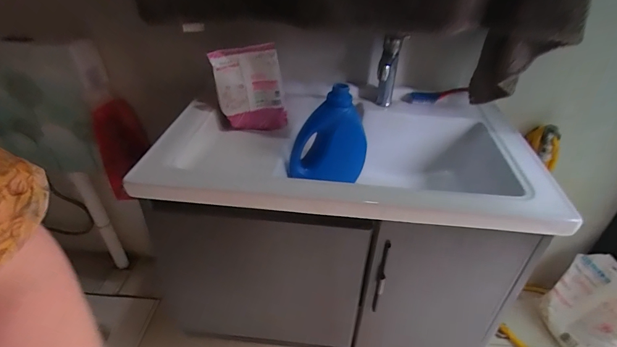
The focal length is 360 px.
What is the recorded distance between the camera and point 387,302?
0.794 meters

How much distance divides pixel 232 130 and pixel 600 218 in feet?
4.059

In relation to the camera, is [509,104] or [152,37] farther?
[509,104]

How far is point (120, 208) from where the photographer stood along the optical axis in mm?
1248

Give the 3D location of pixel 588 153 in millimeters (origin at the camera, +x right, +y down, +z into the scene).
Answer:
(854, -61, 1072)

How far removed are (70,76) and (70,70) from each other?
14 millimetres

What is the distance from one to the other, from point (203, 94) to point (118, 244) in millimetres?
836

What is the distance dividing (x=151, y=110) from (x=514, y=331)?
1443 mm

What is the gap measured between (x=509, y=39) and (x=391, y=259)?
19.90 inches

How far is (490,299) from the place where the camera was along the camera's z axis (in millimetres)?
749

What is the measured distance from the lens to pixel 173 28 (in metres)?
0.849

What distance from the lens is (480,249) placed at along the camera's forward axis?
0.682 meters

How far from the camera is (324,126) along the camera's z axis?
78.1cm

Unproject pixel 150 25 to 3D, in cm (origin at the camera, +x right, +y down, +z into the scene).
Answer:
(-37.7, -35.4, 86.3)

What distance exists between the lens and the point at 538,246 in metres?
0.656

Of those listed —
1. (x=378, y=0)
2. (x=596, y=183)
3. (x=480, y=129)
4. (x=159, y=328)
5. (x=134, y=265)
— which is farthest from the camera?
(x=134, y=265)

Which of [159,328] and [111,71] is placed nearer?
[111,71]

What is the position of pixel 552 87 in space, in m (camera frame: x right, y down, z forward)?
(0.638, -0.223, 0.925)

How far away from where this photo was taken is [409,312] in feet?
2.624

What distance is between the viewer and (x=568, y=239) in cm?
128.8

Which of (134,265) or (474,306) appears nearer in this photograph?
(474,306)

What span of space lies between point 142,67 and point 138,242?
743 mm

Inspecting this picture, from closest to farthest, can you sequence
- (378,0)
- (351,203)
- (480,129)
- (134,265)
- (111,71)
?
(351,203), (378,0), (480,129), (111,71), (134,265)
